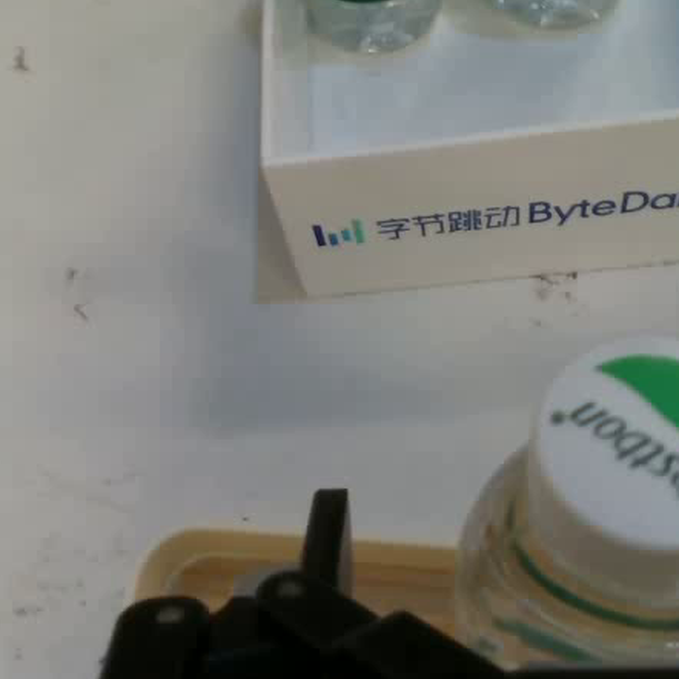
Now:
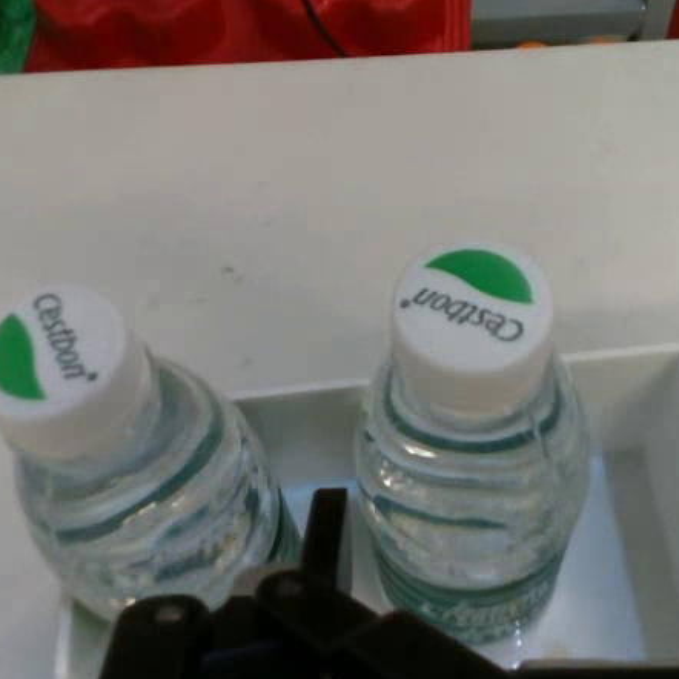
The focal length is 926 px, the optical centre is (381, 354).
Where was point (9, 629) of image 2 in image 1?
[200, 40]
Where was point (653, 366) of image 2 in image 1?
out of view
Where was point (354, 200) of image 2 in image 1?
out of view
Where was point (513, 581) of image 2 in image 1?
out of view
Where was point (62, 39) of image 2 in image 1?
out of view
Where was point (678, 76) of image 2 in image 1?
out of view
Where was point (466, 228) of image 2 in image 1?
out of view
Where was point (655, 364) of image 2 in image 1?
out of view
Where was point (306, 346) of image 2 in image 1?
out of view
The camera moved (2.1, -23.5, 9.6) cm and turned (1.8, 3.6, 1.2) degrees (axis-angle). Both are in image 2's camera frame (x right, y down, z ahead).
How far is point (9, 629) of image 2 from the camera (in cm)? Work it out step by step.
In image 1: (200, 40)
Lens distortion: small
With the camera's turn undone = (200, 40) rotated by (-1.8, -3.6, -1.2) degrees = (135, 72)
Shift in y = 72 - 629 = -557 px
Pixels from centre = 72 - 354 = -282 px
Depth = (focal length * move down - pixels from centre * move ahead) / shift = (926 * (-23.5) - (-282) * 9.6) / (-557) = (-21761 - (-2707.2)) / (-557) = -19053.8 / (-557) = 34.2 cm
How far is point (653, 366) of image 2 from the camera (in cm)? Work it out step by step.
In image 1: out of view, so can't triangulate
Depth ≈ 30.1 cm
